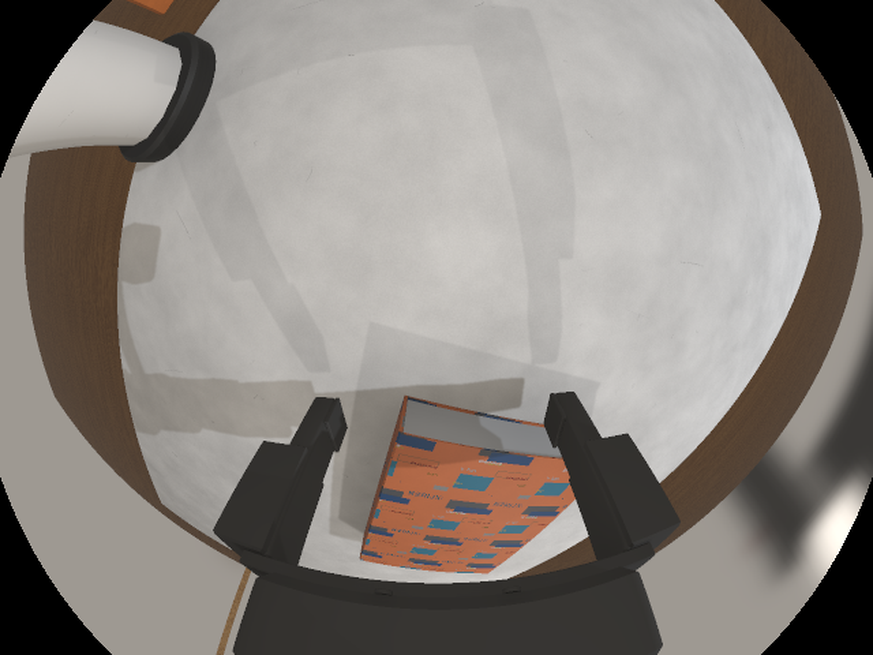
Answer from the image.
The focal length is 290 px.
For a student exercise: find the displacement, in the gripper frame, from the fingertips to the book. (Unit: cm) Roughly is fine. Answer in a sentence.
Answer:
Reaching the book means the fingers travel 1 cm right, 5 cm down and 1 cm back.
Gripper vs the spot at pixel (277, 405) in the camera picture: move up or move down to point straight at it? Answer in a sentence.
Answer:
In the camera picture, the vertical way to aim at the spot at pixel (277, 405) is down.
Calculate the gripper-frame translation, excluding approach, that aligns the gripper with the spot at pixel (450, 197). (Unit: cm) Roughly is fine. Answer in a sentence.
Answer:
The lateral and vertical move bringing the gripper in line with the spot at pixel (450, 197) is 0 cm right and 10 cm up.
